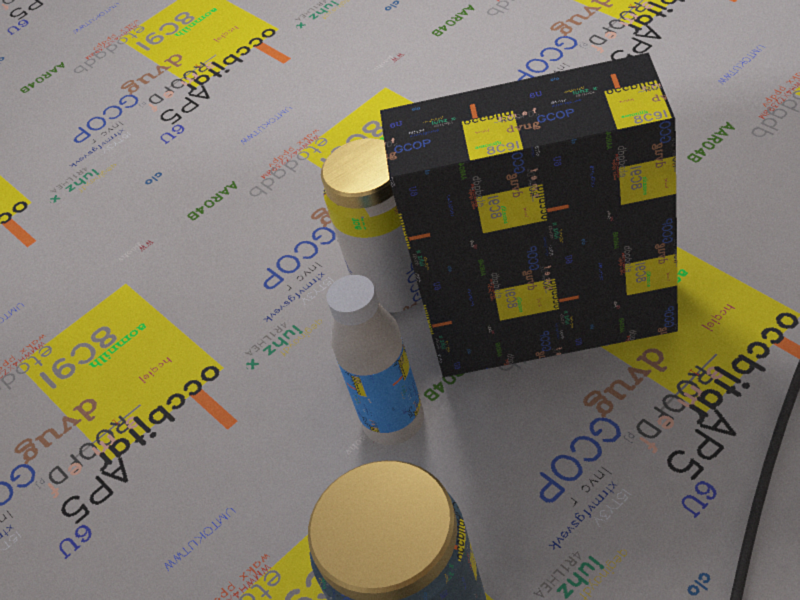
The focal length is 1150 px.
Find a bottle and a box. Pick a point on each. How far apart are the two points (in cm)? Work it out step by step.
Bottle: at (373, 362), depth ≈ 72.2 cm
Box: at (540, 213), depth ≈ 70.6 cm
Offset in the image plane ≈ 13.8 cm
Depth offset = 72.2 - 70.6 = 1.6 cm
Straight-line distance = sqrt(offset in the image plane^2 + depth offset^2) = sqrt(13.8^2 + 1.6^2) = 13.9 cm
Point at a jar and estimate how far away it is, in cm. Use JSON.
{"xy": [369, 222], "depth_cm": 78.8}
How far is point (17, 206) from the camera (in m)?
1.03
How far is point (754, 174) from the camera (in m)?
0.89
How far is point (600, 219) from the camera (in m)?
0.71
